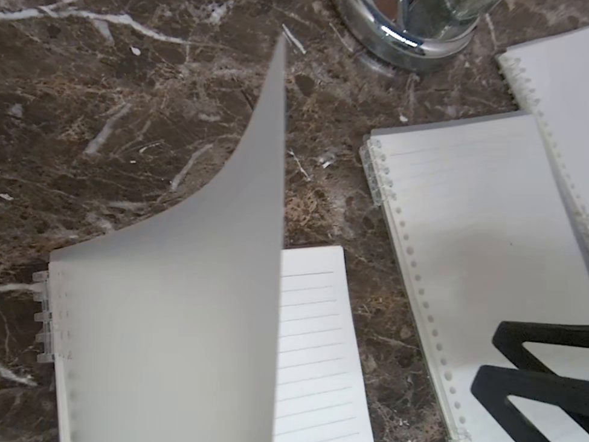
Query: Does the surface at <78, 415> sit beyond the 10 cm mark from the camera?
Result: yep
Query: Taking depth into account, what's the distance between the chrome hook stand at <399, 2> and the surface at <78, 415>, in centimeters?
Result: Roughly 35.2 cm.
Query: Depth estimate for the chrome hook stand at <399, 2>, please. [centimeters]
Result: 34.8 cm.
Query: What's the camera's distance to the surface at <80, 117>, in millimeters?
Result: Estimated at 243 mm.
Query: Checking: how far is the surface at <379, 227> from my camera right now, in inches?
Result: 12.1 in from the camera.
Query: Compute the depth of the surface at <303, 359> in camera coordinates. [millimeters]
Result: I'd say 253 mm.
